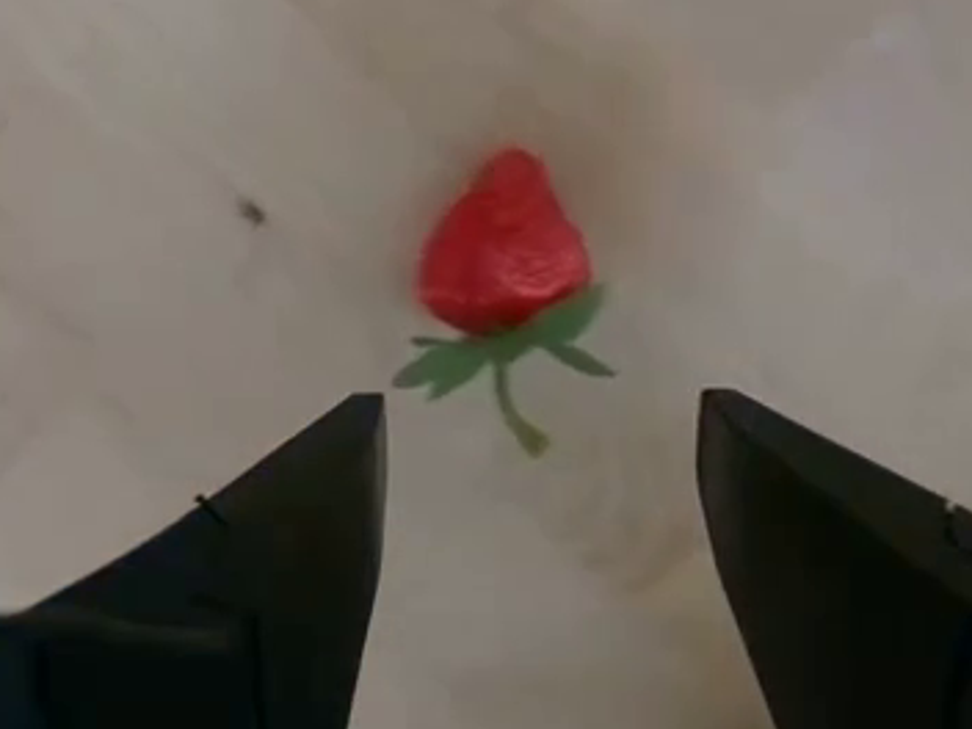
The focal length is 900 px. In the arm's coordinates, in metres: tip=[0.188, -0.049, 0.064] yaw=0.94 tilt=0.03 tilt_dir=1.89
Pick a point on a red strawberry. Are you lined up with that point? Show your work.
Red strawberry: pixel (501, 249)
Where the gripper would land: (510, 280)
Gap right in the picture: about -0.001 m
Gap up in the picture: about 0.004 m
Picture right, in the arm's axes = (cos(yaw), sin(yaw)) = (cos(0.94), sin(0.94)) = (0.590, 0.808)
Picture up, in the arm's axes = (-sin(yaw), cos(yaw)) = (-0.808, 0.590)
Move = gap right * picture right + gap up * picture up = -0.001 * (0.590, 0.808) + 0.004 * (-0.808, 0.590) = (-0.004, 0.002) m
Goal = tip + move = (0.188, -0.049) + (-0.004, 0.002) = (0.184, -0.047) m
Distance to move = sqrt((-0.004)^2 + 0.002^2) = 0.004 m
Lined up (within 0.02 m)? 0.004 < 0.02, so yes
